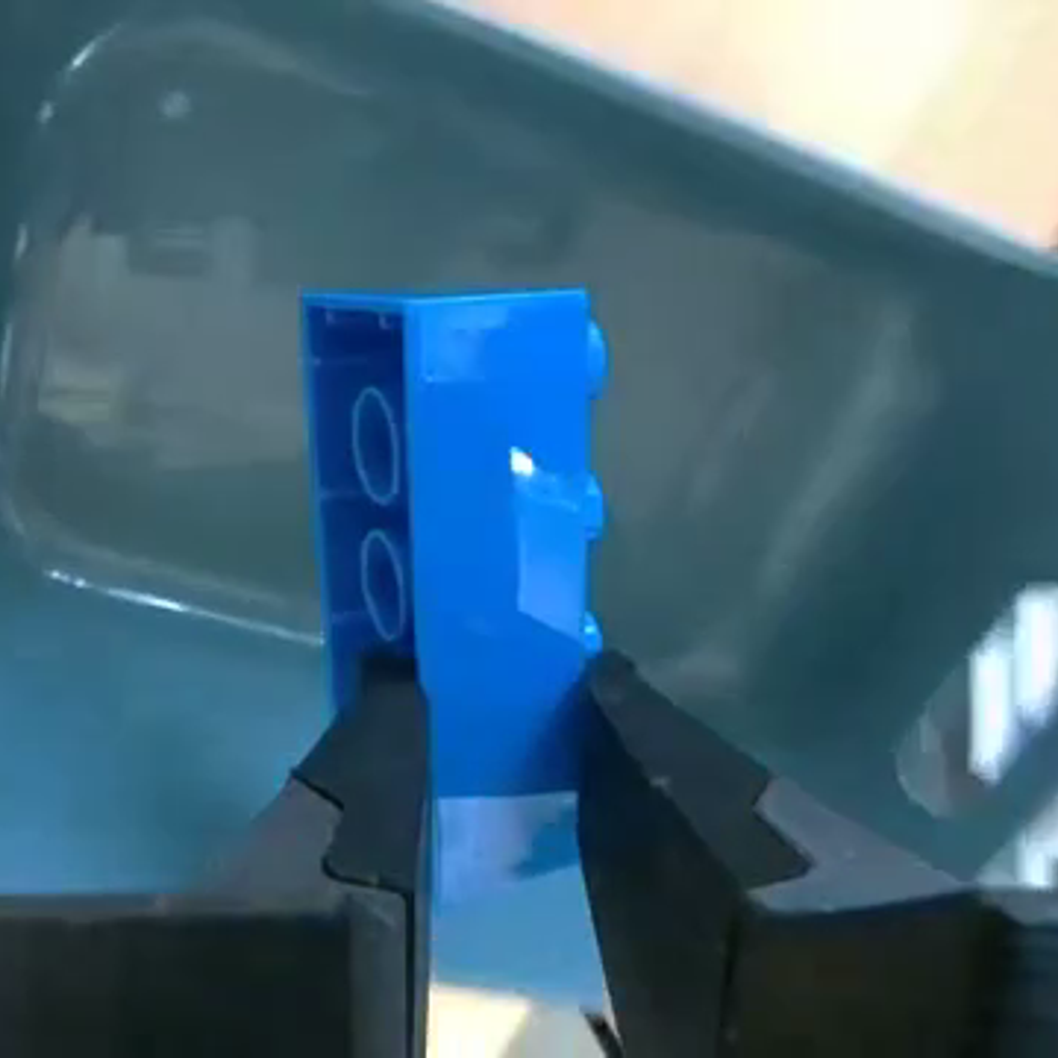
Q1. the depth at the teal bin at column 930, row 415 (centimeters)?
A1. Roughly 19.8 cm

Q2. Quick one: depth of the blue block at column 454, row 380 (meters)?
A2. Roughly 0.090 m

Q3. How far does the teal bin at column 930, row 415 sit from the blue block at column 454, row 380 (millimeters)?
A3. Roughly 152 mm

